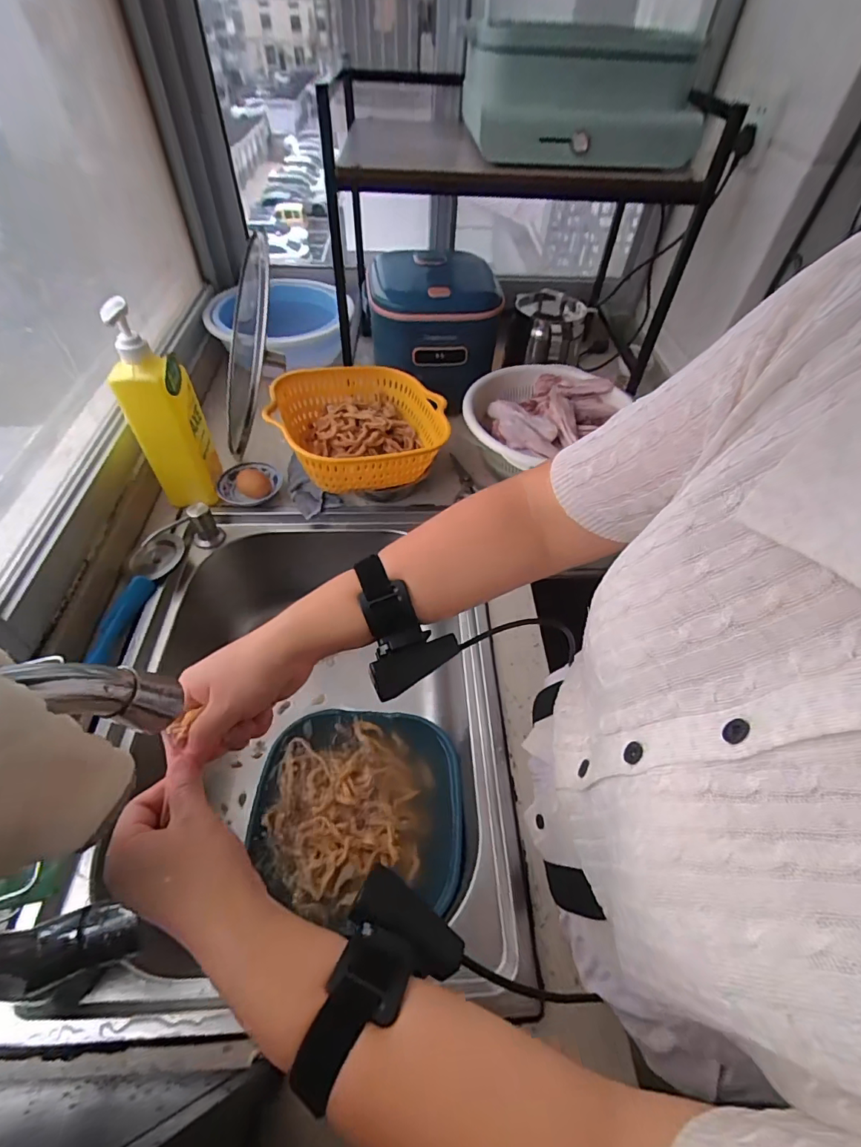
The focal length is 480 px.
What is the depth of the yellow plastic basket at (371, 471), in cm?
70.1
